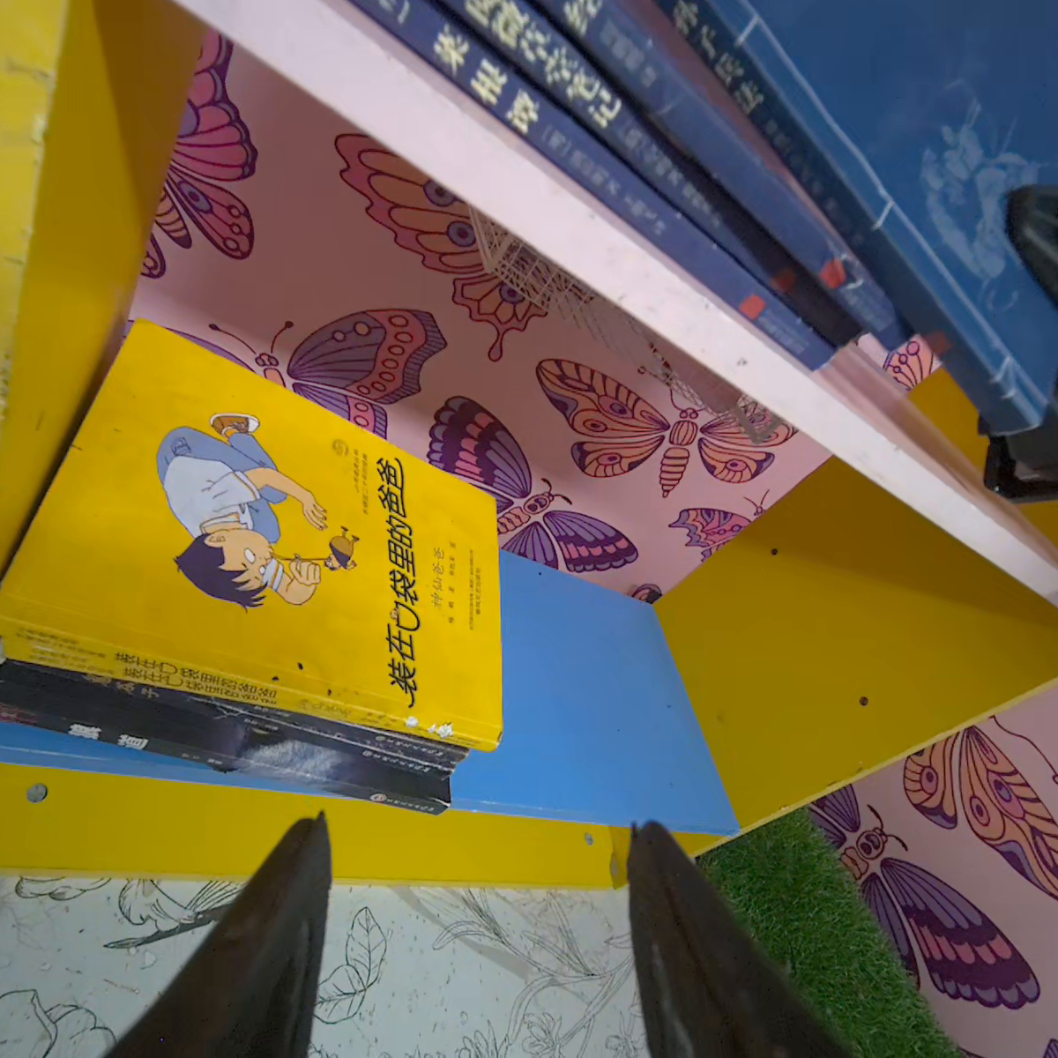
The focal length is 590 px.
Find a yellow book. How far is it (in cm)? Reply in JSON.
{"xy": [249, 556], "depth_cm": 25.3}
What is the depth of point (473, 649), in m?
0.303
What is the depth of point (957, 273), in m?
0.145
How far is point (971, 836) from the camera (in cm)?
62.4
